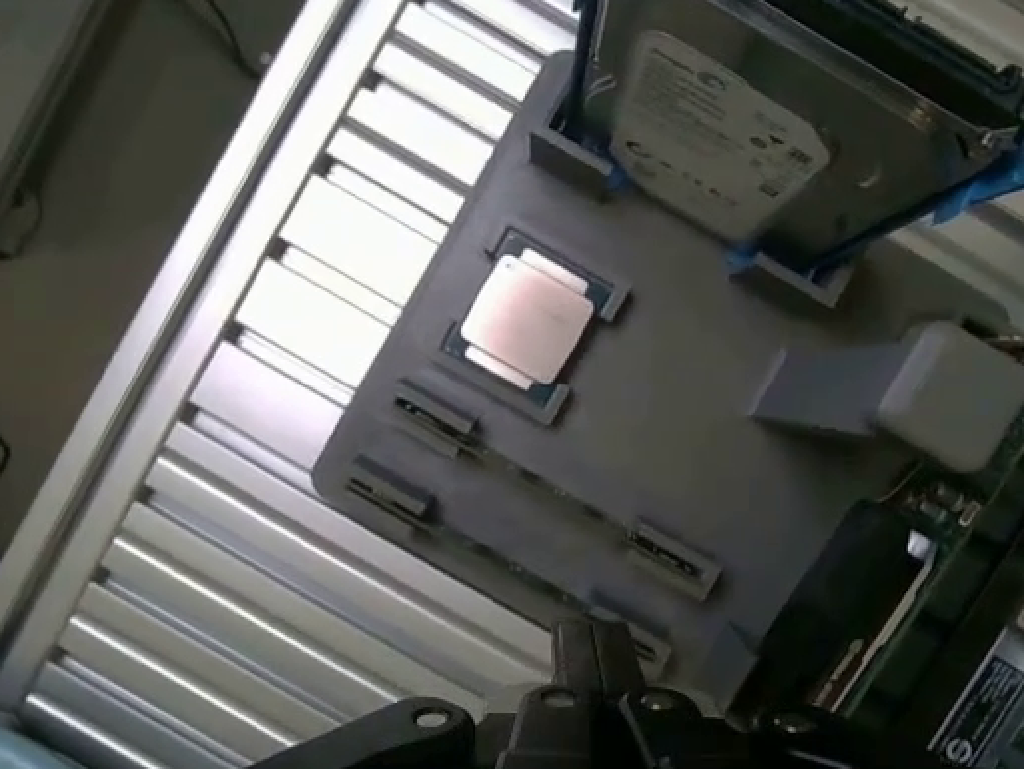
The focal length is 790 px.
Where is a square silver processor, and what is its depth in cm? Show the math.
Location: (527, 320)
Endpoints: (496, 375), (556, 267)
Size in the image = √((556 - 496)² + (375 - 267)²) = 124 px
True size ≈ 4.8 cm
Distance from the camera = focal length × true size / size in the image = 790 × 4.8 / 124 = 30.6 cm
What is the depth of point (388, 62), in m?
0.324
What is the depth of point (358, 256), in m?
0.327
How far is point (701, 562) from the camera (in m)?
0.301
